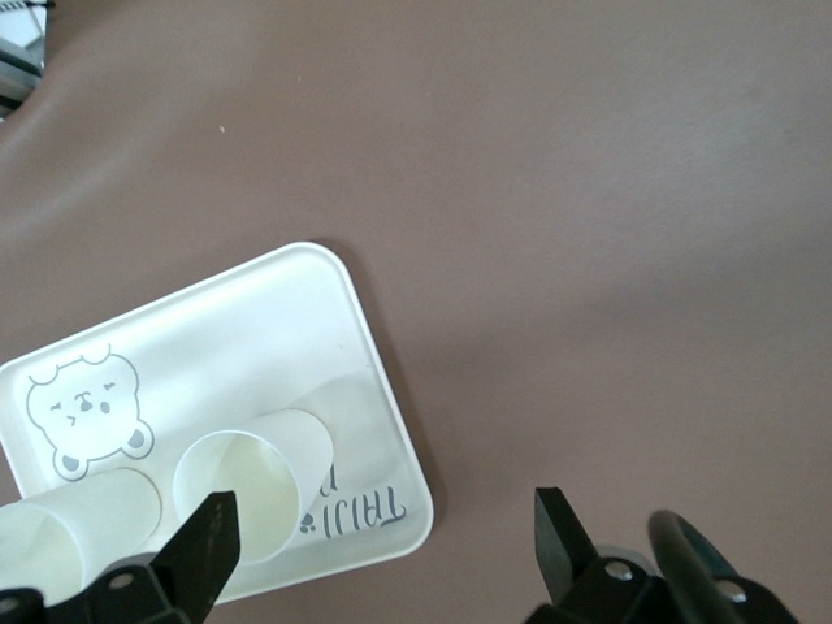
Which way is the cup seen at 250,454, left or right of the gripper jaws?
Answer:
Left.
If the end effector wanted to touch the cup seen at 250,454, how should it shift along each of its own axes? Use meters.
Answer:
Left: 0.102 meters, down: 0.055 meters, forward: 0.171 meters.
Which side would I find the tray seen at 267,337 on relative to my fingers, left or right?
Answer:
Left.
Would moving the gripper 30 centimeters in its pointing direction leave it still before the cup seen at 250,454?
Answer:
No.
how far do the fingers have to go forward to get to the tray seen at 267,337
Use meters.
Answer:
0.191 meters.
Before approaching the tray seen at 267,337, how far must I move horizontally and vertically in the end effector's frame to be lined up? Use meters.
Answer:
Left: 0.093 meters, up: 0.022 meters.
